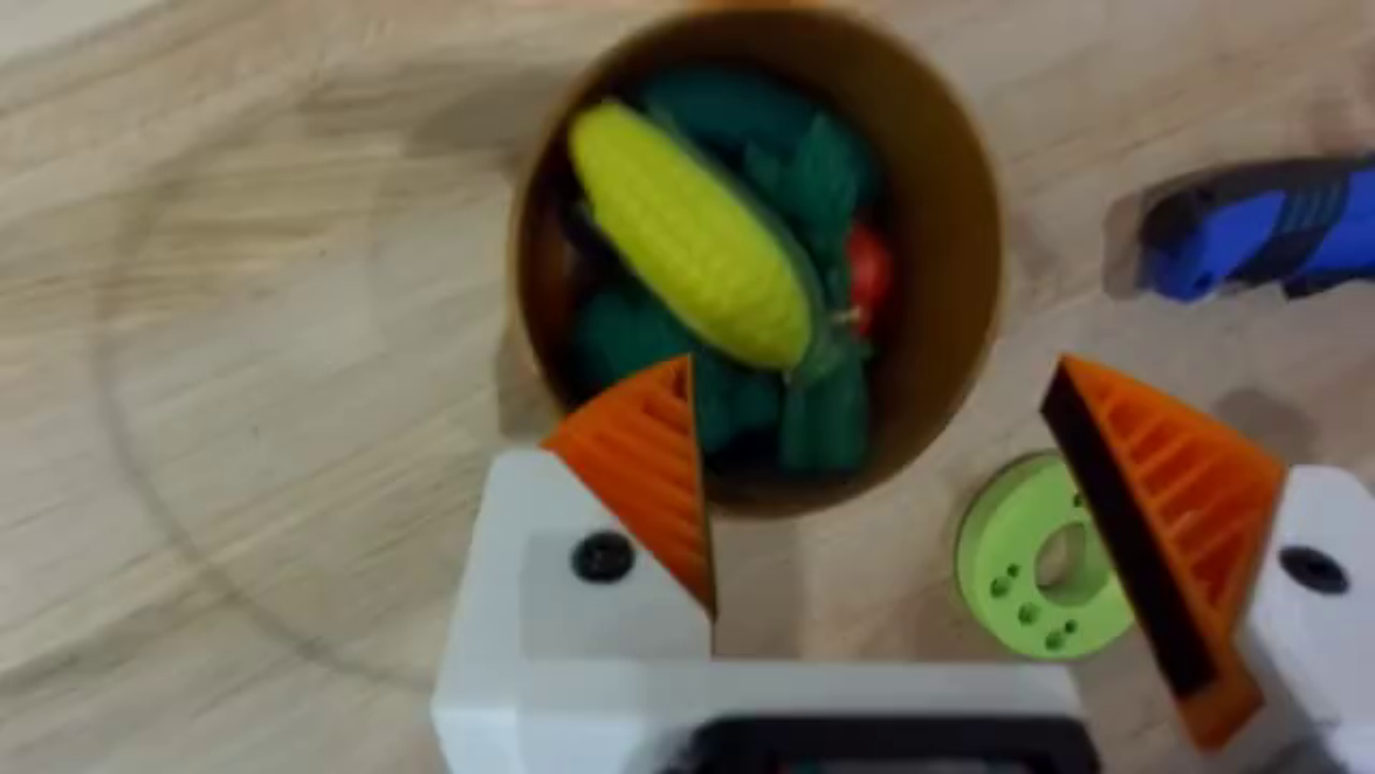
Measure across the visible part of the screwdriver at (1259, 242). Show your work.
True size ≈ 5.1 cm
Endpoints: (1256, 165), (1262, 285)
Apparent size = √((1262 − 1256)² + (285 − 165)²) = 120 px
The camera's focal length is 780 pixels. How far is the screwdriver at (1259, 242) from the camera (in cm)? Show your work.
Depth = focal length × true size ÷ apparent size = 780 × 5.1 ÷ 120 = 33.1 cm
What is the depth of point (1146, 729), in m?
0.39
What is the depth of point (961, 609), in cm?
36.0
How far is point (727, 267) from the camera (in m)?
0.24
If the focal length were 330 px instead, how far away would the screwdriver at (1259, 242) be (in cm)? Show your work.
Depth = focal length × true size ÷ apparent size = 330 × 5.1 ÷ 120 = 14.0 cm
